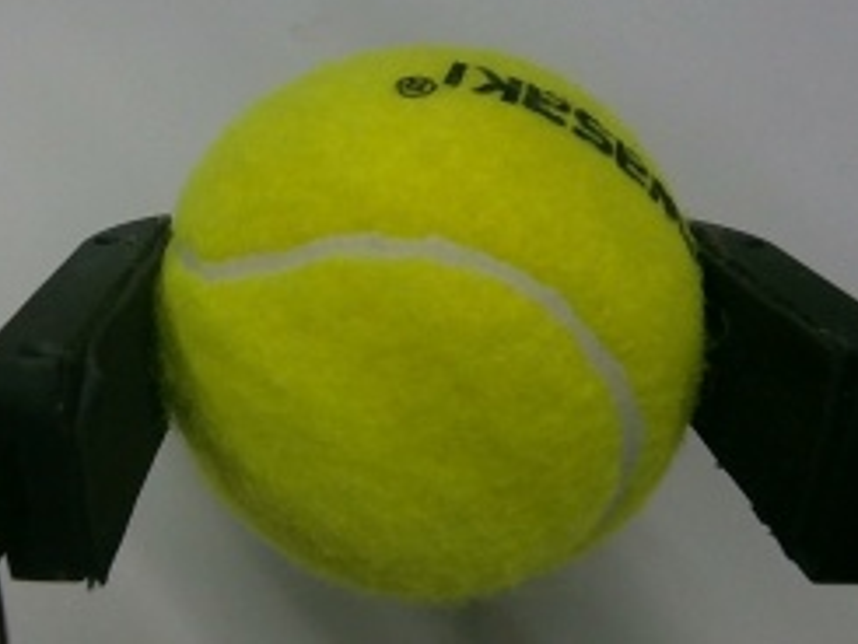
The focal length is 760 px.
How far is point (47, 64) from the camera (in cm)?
16.5
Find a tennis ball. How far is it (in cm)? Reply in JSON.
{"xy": [432, 320], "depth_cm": 6.9}
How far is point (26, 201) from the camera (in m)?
0.152
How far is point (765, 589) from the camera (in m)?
0.125
